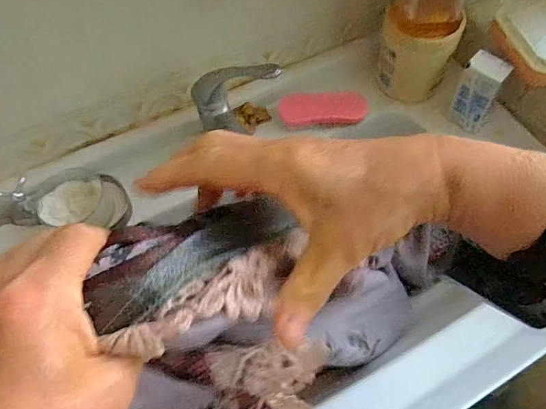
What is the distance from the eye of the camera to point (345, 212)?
0.202 meters

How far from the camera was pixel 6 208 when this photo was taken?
60.5 cm

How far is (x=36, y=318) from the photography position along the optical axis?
164 mm

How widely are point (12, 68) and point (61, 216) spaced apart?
0.185 m

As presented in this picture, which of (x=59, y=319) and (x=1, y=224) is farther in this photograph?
(x=1, y=224)

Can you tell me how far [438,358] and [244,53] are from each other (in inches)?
20.32

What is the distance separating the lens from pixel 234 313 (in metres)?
0.204

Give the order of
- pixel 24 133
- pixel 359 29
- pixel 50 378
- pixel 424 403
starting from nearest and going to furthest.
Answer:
pixel 50 378 < pixel 424 403 < pixel 24 133 < pixel 359 29

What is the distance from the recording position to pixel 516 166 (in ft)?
0.654

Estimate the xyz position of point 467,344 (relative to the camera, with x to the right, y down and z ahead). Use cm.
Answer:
(24.3, 17.4, 51.8)

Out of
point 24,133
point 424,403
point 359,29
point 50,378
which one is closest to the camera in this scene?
point 50,378

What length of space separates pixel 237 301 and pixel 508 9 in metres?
0.540

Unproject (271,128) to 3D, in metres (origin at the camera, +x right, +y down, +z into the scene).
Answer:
(0.000, -0.117, 0.655)

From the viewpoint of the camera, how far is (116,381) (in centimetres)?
18.3

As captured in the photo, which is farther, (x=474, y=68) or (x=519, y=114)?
(x=519, y=114)

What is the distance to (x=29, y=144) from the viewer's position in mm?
587

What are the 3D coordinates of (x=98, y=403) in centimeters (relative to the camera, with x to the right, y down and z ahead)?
(-6.7, 7.7, 17.4)

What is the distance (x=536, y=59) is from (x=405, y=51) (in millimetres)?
164

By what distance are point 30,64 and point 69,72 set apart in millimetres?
44

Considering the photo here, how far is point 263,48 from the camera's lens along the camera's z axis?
2.194 feet

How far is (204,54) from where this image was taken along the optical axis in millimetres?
648

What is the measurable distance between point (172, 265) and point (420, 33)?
49.1cm

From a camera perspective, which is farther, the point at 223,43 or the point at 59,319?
the point at 223,43
